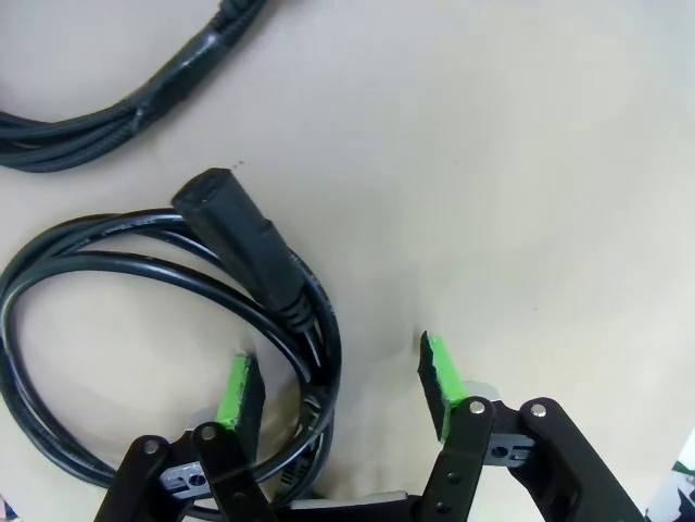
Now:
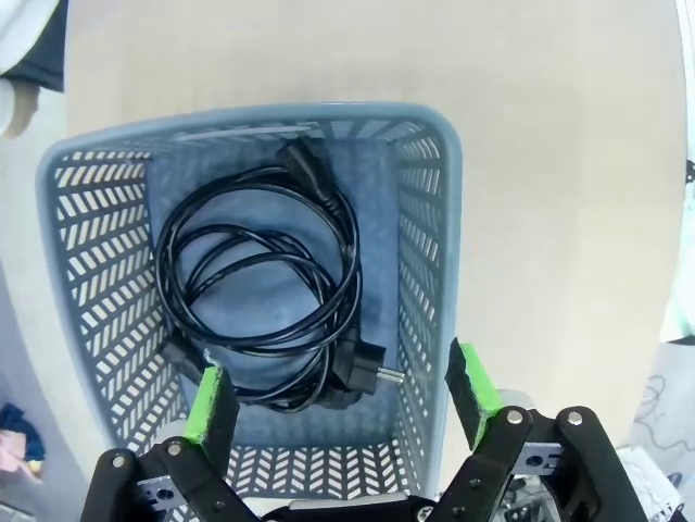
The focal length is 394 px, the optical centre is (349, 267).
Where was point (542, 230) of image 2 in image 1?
out of view
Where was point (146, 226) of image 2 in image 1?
out of view
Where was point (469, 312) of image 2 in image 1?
out of view
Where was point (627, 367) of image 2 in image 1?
out of view
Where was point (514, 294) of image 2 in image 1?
out of view
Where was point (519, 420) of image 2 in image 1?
on the gripper
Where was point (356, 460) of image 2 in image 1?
out of view
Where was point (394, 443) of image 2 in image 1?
out of view
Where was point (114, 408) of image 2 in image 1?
out of view
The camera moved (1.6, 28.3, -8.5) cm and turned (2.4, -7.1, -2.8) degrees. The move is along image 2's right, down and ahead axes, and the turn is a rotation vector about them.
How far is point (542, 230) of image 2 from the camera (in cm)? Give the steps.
In image 1: out of view, so can't triangulate
Estimated depth ≈ 30.9 cm
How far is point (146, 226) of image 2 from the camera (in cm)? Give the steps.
In image 1: out of view, so can't triangulate
Estimated depth ≈ 28.8 cm
